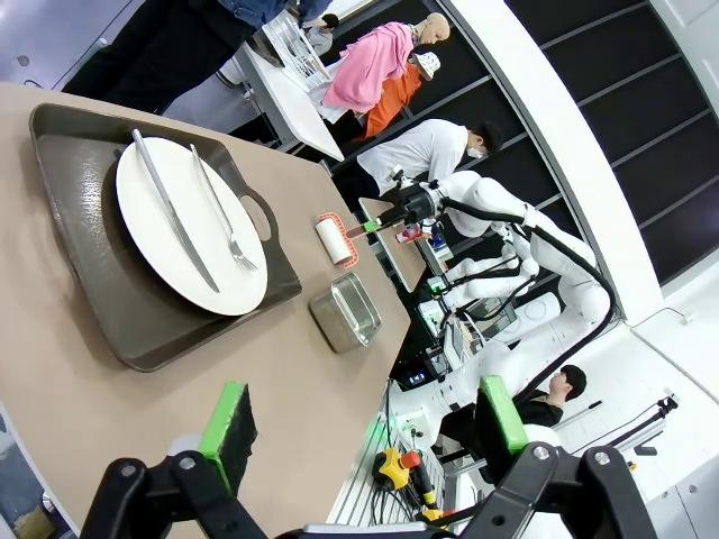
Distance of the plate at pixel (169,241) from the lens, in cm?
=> The depth is 41.8 centimetres.
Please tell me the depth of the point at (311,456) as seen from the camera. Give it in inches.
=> The point at (311,456) sits about 18.9 inches away.
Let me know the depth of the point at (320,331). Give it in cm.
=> It's 68.7 centimetres away.
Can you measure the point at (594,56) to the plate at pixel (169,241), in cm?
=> I'd say 523.9 centimetres.
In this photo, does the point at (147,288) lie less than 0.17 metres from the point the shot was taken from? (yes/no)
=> no
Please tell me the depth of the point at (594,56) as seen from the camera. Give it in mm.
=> Approximately 3816 millimetres.
